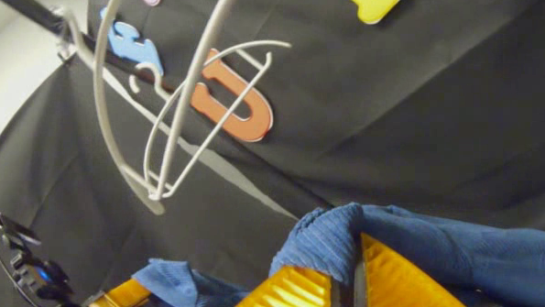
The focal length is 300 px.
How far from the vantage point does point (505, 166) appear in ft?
1.73

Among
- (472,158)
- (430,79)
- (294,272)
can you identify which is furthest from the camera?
(472,158)

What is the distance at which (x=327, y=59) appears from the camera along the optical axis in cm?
56.7

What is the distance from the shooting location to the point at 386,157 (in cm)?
67.9

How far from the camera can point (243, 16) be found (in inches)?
23.17

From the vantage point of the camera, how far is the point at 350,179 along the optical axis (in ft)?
2.62

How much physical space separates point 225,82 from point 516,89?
69.1cm

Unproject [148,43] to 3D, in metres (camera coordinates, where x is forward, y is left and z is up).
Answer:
(0.810, 0.410, 0.366)

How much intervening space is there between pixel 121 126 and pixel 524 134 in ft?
3.95

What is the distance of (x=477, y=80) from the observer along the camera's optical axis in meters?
0.43

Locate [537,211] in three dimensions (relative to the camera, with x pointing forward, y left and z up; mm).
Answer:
(529, -674, -207)

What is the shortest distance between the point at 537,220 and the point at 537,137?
11.65 inches

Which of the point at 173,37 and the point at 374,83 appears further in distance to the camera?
the point at 173,37

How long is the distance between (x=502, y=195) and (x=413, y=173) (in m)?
0.26

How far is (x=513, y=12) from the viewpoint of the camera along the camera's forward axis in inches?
12.07

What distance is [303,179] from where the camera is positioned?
2.929ft

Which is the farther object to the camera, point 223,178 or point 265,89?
point 223,178

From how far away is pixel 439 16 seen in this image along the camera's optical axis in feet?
1.27

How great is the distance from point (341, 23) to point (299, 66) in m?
0.15

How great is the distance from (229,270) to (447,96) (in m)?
0.92

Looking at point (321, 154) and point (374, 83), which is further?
point (321, 154)

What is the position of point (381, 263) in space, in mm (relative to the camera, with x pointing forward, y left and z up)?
(113, -44, -55)

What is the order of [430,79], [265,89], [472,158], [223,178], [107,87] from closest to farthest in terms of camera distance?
[430,79]
[472,158]
[265,89]
[223,178]
[107,87]
